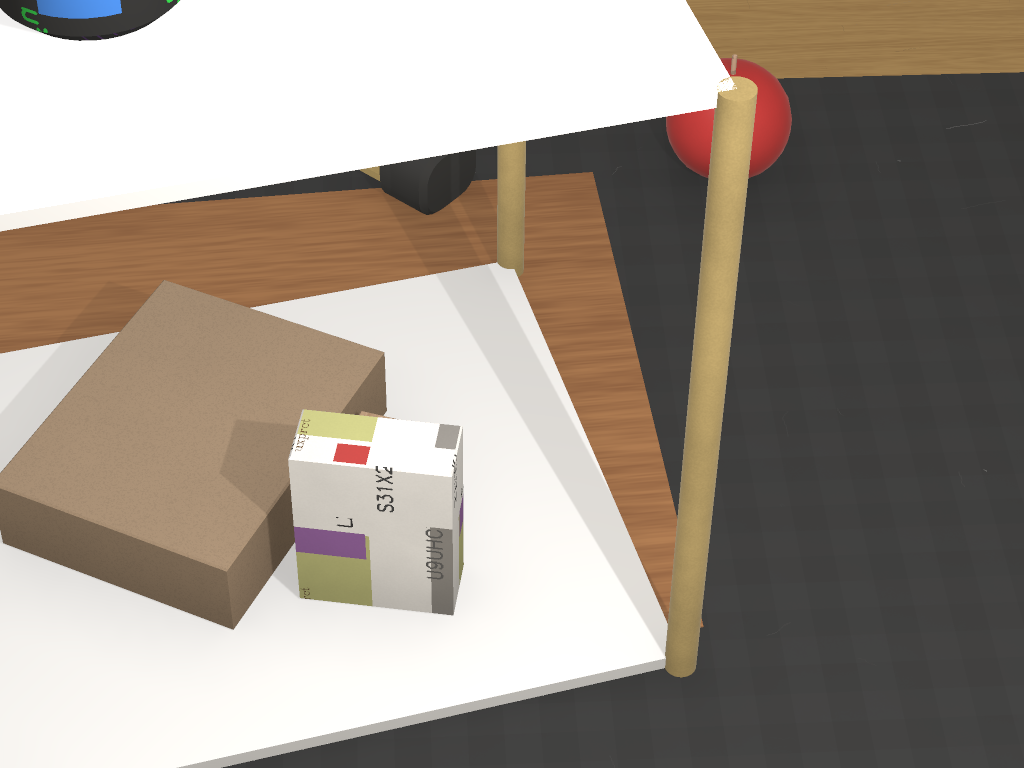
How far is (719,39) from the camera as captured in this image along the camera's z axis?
276.9 cm

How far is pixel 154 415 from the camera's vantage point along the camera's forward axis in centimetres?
94.2

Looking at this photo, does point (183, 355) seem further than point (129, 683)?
Yes

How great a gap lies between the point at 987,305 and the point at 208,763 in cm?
42.6

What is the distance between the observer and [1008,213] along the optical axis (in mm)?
1106

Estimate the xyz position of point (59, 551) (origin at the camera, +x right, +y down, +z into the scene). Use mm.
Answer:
(-183, 68, 925)

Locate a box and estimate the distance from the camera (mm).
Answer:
(378, 511), 877 mm

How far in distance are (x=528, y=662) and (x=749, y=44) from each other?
195.4cm

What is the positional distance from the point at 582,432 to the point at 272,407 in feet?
0.45

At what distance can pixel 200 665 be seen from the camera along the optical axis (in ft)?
2.94

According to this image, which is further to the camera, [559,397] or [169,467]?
[559,397]

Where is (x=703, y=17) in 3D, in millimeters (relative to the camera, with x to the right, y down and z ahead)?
(234, -448, 2801)

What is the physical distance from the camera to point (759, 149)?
1.09 m

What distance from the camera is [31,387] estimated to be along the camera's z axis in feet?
3.30

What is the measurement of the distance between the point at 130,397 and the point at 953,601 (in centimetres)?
34.8

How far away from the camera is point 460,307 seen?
3.428ft

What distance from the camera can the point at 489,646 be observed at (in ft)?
2.97
